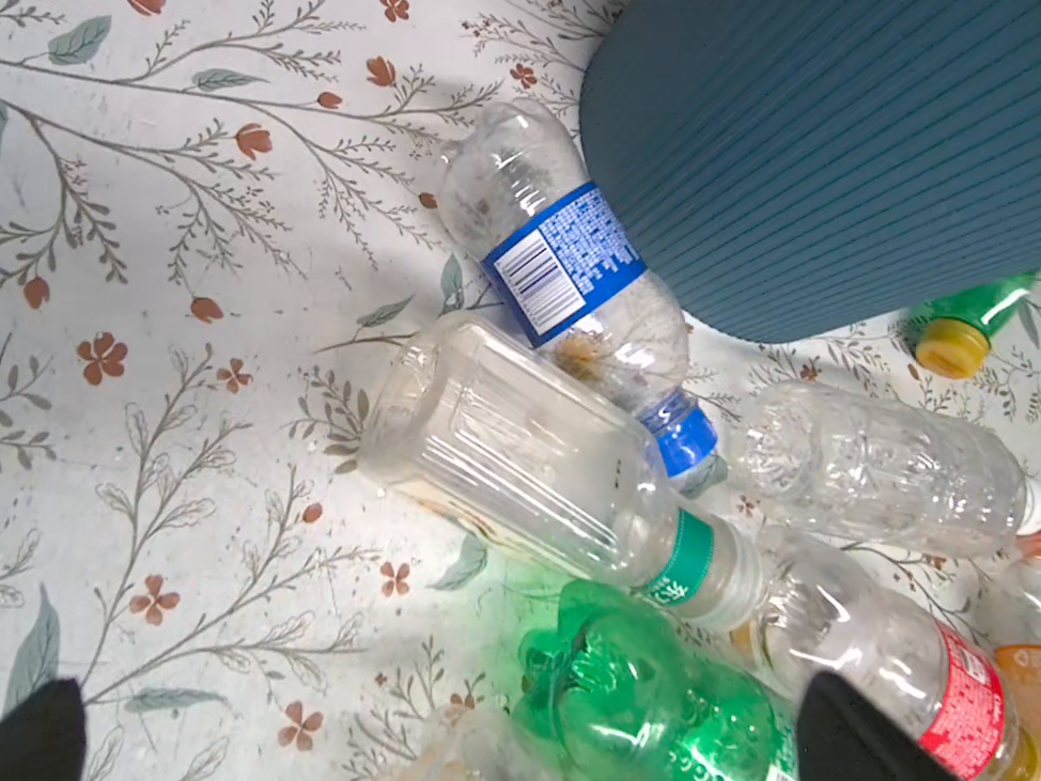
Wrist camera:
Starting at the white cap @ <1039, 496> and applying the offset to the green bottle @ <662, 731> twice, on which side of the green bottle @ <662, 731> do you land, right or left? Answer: Left
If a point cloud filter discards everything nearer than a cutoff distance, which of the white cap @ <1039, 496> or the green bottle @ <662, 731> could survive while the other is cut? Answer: The white cap
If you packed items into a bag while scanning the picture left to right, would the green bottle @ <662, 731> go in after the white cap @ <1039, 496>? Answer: No
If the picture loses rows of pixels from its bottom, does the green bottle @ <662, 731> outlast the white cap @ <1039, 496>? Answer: No
